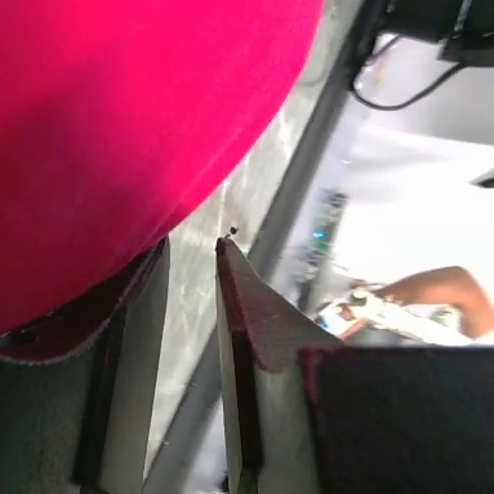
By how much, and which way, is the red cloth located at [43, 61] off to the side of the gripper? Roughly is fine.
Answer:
2 centimetres to the left
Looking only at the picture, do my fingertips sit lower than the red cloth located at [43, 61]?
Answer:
yes
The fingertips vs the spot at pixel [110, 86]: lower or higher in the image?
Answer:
lower
